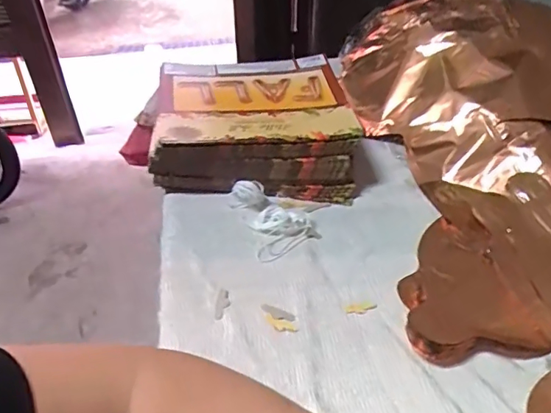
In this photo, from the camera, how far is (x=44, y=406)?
0.24 m

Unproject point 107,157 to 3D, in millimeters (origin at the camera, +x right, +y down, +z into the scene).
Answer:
(-628, -182, 1807)

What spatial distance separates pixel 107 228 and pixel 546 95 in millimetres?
1306

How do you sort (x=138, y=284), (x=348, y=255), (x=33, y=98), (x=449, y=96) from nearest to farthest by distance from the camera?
(x=348, y=255) → (x=449, y=96) → (x=138, y=284) → (x=33, y=98)

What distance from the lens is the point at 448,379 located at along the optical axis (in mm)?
364

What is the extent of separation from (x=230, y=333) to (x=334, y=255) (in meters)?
0.12

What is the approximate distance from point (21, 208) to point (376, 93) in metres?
1.40

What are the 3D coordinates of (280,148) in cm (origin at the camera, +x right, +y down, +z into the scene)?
(0.5, -5.6, 46.4)

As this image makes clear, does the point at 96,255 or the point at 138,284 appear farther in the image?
the point at 96,255

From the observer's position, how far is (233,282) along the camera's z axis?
1.356 feet

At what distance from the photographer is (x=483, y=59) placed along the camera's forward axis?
0.53m

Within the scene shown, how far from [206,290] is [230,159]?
130mm

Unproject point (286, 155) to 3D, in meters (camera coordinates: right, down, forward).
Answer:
(0.011, -0.049, 0.469)

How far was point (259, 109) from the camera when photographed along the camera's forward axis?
1.623ft

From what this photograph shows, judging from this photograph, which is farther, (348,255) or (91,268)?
(91,268)

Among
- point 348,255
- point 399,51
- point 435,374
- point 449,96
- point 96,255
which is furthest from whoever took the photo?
point 96,255

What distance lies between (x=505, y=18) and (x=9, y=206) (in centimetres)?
157.1

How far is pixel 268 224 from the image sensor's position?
0.46m

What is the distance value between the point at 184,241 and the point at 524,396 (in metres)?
0.30

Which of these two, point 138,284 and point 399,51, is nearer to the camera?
point 399,51

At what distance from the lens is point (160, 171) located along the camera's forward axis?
0.47 meters

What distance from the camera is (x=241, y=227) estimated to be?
46.0 centimetres

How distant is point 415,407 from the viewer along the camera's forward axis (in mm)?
349
